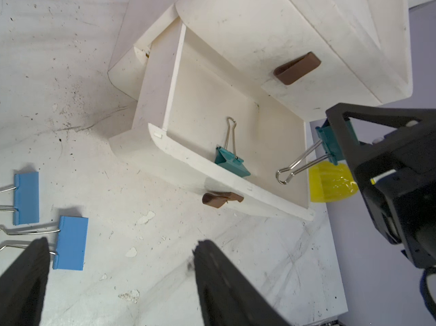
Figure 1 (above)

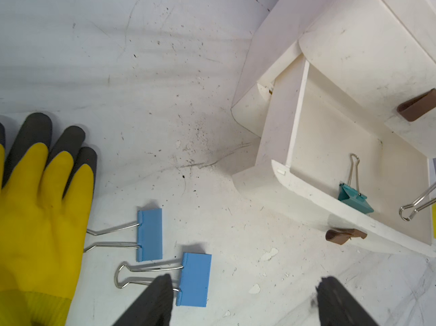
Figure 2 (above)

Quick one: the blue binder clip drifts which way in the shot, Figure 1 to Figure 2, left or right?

Right.

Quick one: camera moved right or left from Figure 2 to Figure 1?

Right.

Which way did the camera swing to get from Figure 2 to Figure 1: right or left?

Right.

